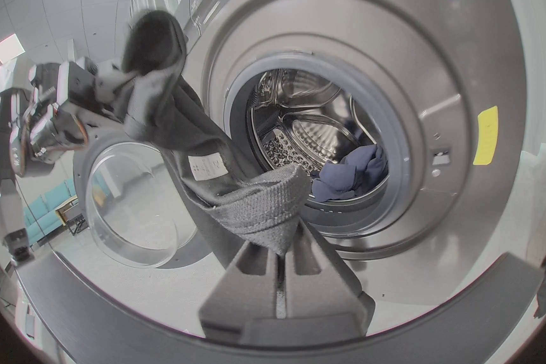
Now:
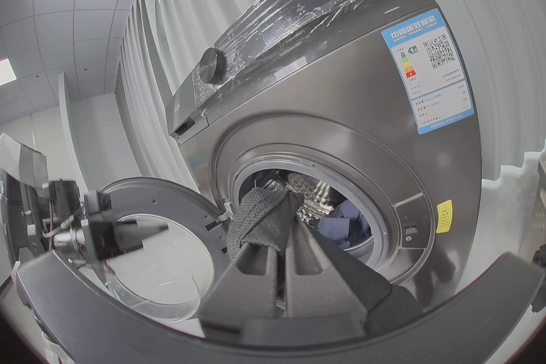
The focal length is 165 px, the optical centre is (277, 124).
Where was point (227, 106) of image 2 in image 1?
[219, 5]
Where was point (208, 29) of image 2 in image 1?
out of view
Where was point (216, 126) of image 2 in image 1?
[208, 33]
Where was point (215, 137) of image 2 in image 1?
[207, 48]
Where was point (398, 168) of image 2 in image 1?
[425, 52]
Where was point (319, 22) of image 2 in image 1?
out of view
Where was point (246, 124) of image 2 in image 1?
[239, 22]
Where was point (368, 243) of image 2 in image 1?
[380, 187]
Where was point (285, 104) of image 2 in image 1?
out of view
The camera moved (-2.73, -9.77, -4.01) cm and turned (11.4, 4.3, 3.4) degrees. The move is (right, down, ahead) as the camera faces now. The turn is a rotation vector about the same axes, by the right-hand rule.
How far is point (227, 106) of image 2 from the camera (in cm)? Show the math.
Match in image 1: (219, 5)
Lens distortion: too large to triangulate
Estimated depth ≈ 26.6 cm
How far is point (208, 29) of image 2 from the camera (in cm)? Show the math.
Match in image 1: out of view, so can't triangulate
Estimated depth ≈ 96.3 cm
